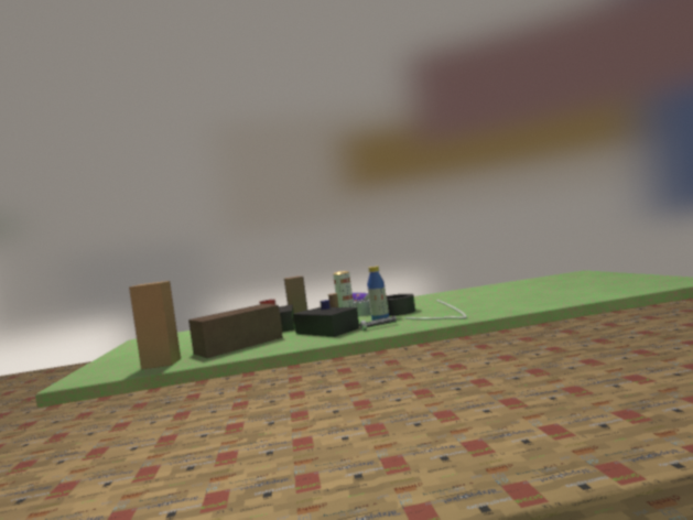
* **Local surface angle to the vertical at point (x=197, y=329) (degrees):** 1
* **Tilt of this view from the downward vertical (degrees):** 88
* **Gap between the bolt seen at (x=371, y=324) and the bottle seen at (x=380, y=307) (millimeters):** 78
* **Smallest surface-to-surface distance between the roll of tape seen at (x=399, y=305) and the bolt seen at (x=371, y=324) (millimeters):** 109
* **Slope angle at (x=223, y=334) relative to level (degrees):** 90
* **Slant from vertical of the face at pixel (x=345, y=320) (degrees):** 0
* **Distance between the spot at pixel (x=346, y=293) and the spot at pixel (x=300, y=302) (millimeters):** 171
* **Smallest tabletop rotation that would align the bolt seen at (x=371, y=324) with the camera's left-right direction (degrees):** 17
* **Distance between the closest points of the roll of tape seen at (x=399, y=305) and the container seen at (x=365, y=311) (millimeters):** 26
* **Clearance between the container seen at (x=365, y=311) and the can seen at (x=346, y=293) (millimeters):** 28
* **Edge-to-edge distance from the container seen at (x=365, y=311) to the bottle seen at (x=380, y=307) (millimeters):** 60
